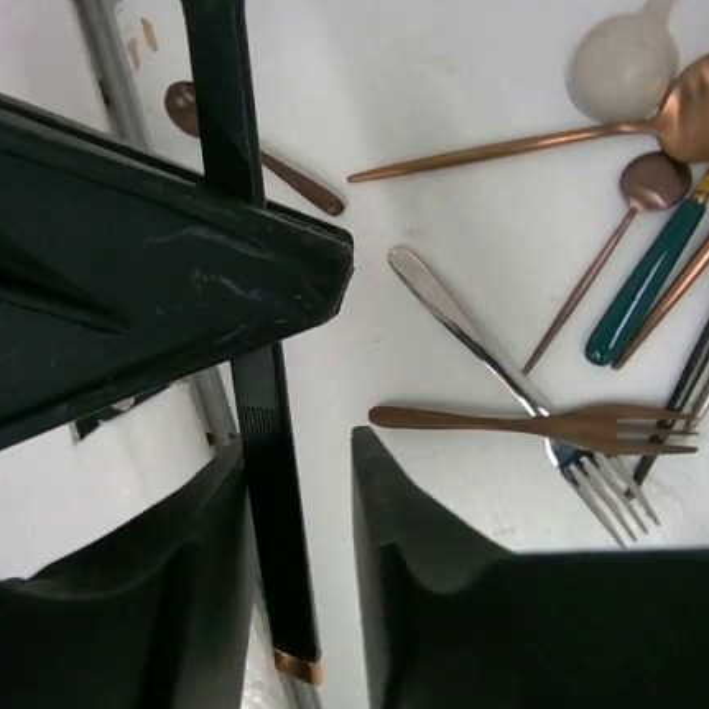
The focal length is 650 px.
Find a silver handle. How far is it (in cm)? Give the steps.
Pixel: (413, 272)
Opposite edges: (391, 249), (547, 415)
Size in the image = sqrt((547 - 391)^2 + (415 - 249)^2) = 228 px
Real size: about 12.4 cm
Distance = focal length * real size / size in the image = 650 * 12.4 / 228 = 35.4 cm
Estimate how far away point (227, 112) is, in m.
0.098
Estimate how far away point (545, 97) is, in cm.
32.9
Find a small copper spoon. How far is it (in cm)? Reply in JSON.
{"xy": [180, 99], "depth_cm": 43.3}
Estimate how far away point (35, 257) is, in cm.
9.7
